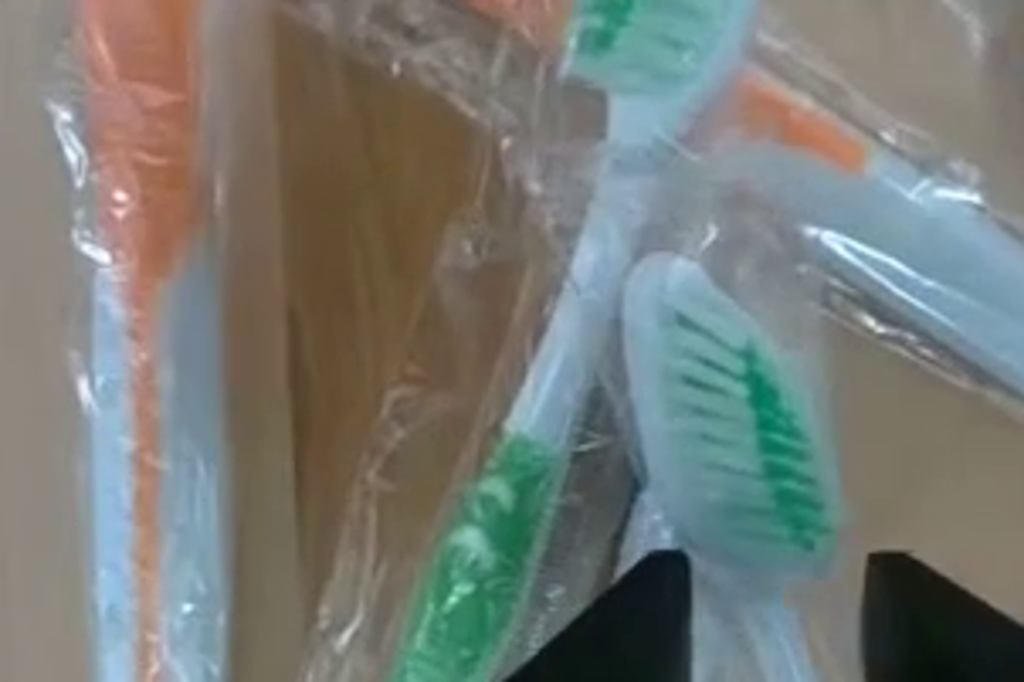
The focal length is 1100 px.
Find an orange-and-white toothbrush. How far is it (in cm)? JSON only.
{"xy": [157, 473], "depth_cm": 11.8}
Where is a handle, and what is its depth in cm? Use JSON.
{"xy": [476, 585], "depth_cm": 11.5}
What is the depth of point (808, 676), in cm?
12.6
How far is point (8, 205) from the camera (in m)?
0.114
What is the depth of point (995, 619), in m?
0.088
